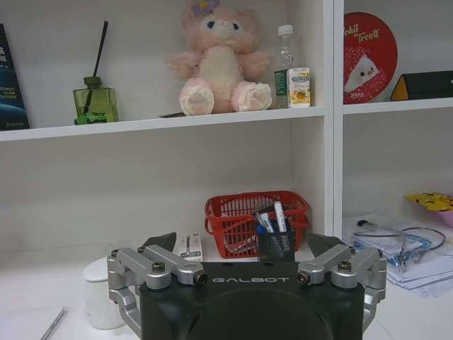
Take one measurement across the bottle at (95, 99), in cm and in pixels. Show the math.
Real size: about 9.8 cm
Edges: (75, 101), (115, 98)
Size in pixels = sqrt((115 - 75)^2 + (101 - 98)^2) = 40 px
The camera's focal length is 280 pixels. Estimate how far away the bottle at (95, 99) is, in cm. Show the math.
Depth = focal length * real size / size in pixels = 280 * 9.8 / 40 = 68.6 cm
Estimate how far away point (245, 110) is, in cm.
57.4
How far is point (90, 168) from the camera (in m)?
0.769
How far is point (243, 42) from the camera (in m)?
0.644
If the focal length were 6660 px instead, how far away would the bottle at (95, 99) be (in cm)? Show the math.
Depth = focal length * real size / size in pixels = 6660 * 9.8 / 40 = 1631.7 cm
